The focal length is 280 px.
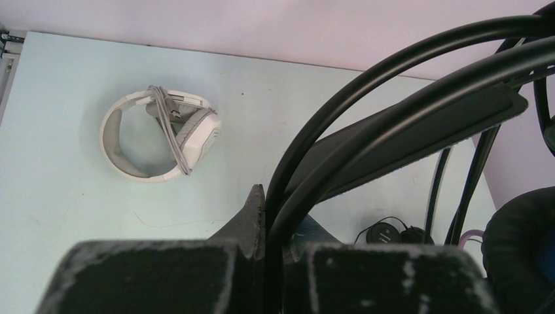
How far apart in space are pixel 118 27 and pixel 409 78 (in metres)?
0.767

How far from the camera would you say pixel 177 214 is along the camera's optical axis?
0.522m

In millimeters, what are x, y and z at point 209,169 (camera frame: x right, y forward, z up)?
(-142, 569, -25)

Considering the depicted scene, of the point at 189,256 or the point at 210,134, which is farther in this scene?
the point at 210,134

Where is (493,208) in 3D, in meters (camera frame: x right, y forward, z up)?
(0.571, 0.742, -0.135)

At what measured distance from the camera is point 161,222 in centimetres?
51.0

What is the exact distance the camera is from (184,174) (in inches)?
19.79

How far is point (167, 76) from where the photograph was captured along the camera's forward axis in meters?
0.616

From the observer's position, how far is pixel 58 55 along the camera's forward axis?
0.566 meters

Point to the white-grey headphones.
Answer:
(160, 134)

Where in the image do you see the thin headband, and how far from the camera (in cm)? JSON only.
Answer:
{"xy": [393, 118], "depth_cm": 7.5}

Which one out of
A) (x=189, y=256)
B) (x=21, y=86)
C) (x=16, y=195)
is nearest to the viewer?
(x=189, y=256)

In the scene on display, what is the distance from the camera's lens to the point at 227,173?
0.577 meters

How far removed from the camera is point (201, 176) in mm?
559

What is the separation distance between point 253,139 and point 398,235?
36.8 centimetres

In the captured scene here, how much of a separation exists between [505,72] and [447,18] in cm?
71.8

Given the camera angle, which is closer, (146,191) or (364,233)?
(146,191)

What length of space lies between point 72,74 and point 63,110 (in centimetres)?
8.3

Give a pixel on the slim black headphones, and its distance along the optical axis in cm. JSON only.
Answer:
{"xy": [393, 233], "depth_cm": 58.7}

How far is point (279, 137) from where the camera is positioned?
0.639 meters
